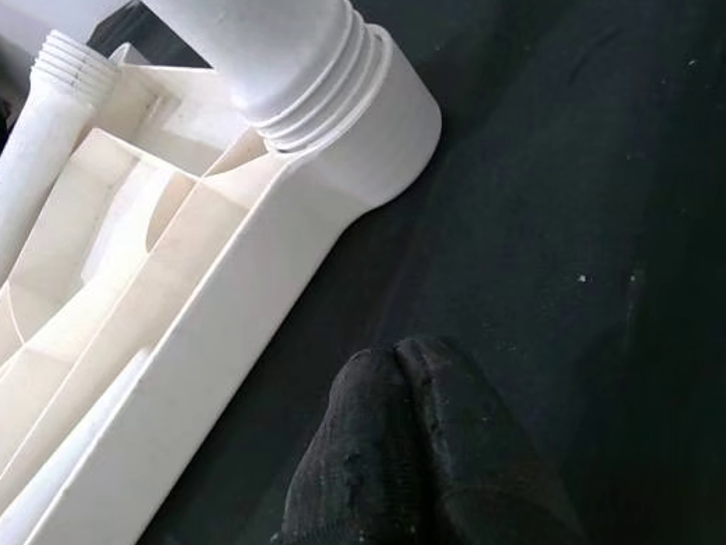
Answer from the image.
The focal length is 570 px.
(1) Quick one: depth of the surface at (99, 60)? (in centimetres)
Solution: Somewhere near 37.3 centimetres.
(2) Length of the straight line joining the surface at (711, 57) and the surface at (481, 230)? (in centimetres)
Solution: Roughly 7.9 centimetres.
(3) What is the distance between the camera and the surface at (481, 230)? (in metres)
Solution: I'd estimate 0.181 metres.
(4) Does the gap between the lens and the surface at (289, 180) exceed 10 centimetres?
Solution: Yes.
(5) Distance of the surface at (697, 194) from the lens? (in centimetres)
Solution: 14.7 centimetres from the camera.
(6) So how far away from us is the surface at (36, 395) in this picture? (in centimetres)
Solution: It's roughly 25.8 centimetres from the lens.
